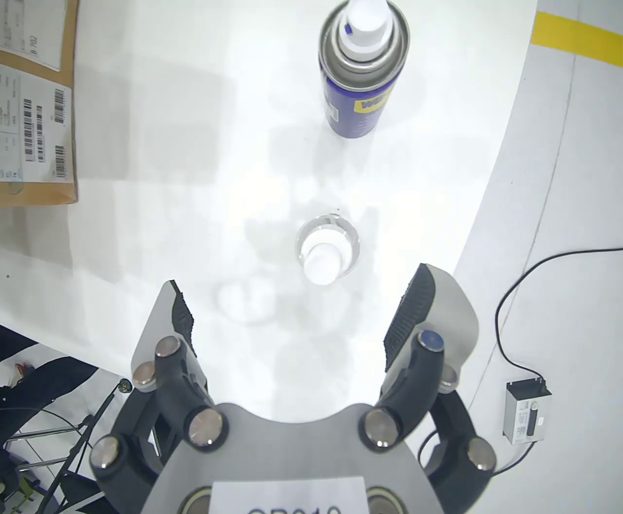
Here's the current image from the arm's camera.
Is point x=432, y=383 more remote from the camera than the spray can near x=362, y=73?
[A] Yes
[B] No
B
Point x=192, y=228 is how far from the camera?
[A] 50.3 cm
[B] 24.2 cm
B
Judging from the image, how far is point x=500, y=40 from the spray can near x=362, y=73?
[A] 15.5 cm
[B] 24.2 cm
A
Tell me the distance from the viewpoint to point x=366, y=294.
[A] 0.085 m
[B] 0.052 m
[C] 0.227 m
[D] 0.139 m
C
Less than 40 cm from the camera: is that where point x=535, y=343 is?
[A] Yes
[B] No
B
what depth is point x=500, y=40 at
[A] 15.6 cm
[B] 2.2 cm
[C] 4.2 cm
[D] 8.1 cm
A
